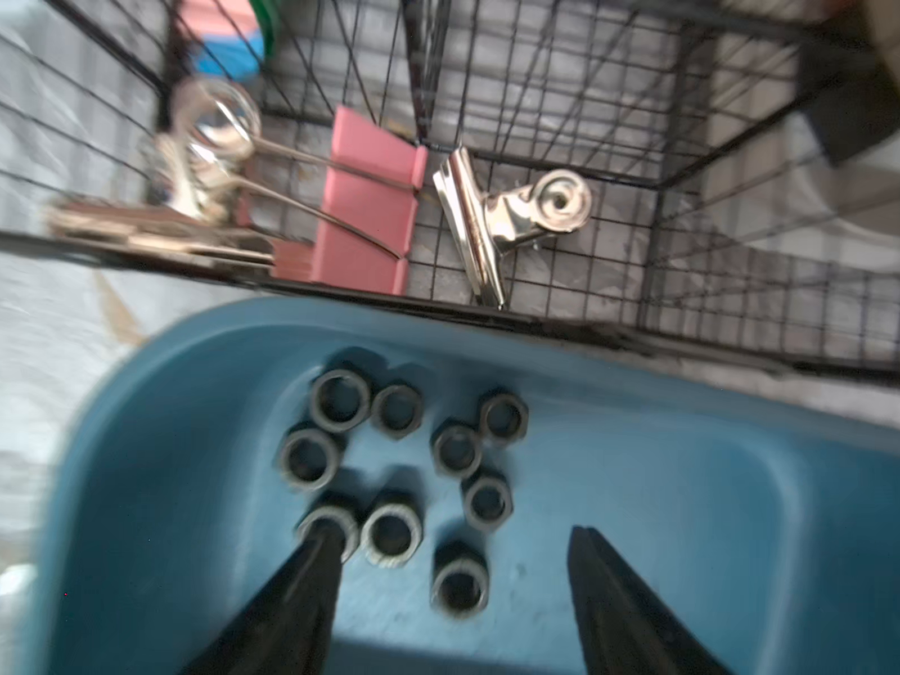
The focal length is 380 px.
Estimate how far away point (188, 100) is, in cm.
11.3
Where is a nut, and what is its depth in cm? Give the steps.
Location: (311, 453)
Edges: (294, 485), (323, 431)
Apparent size = sqrt((323 - 294)^2 + (485 - 431)^2) = 61 px
Physical size ≈ 2.0 cm
Distance from the camera = focal length * physical size / apparent size = 380 * 2.0 / 61 = 12.5 cm
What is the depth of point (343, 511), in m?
0.133
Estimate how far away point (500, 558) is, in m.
0.150
